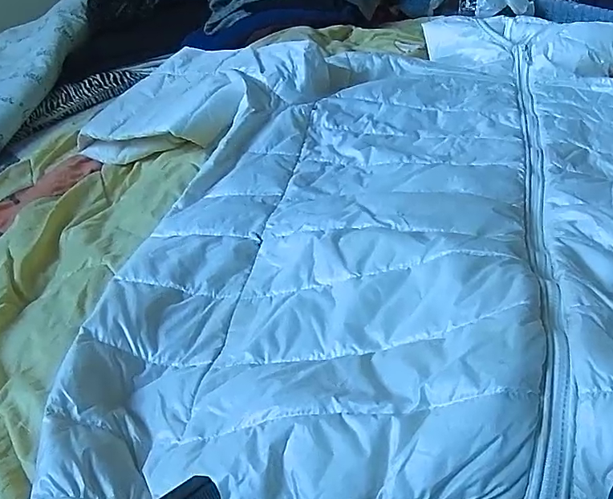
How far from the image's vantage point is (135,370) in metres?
0.31

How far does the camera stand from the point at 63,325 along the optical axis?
1.232 feet

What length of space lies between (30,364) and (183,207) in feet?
0.54

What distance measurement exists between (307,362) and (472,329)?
8.0cm

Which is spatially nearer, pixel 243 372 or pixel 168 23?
pixel 243 372

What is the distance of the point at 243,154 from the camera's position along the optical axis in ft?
1.61

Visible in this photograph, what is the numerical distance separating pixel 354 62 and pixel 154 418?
17.90 inches

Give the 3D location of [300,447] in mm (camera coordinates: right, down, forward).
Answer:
(-4, 77, 227)

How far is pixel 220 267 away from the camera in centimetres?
37.8

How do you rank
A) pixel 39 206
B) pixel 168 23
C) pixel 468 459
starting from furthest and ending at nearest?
pixel 168 23
pixel 39 206
pixel 468 459

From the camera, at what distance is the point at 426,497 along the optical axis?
0.21 metres

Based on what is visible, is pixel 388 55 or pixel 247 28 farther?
pixel 247 28

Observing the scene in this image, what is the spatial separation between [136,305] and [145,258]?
50 millimetres

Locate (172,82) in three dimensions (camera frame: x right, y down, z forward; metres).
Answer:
(-0.143, -0.176, 0.605)

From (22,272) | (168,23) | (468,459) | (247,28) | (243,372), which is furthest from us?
(168,23)

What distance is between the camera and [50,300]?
1.300 feet

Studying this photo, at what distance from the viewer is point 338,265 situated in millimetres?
343

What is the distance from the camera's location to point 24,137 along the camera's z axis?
2.794ft

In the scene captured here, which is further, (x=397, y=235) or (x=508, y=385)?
(x=397, y=235)

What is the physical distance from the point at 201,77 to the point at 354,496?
1.548 feet

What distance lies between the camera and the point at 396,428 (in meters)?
0.22

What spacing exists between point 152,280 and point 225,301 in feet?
0.17

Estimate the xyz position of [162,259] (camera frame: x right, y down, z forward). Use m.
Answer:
(-0.093, 0.005, 0.382)
